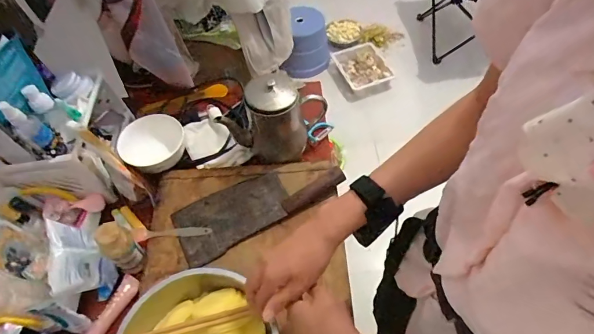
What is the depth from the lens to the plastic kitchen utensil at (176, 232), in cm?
66.7
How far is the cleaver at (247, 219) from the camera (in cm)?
68.7
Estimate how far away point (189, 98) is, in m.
0.904
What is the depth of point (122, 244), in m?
0.603
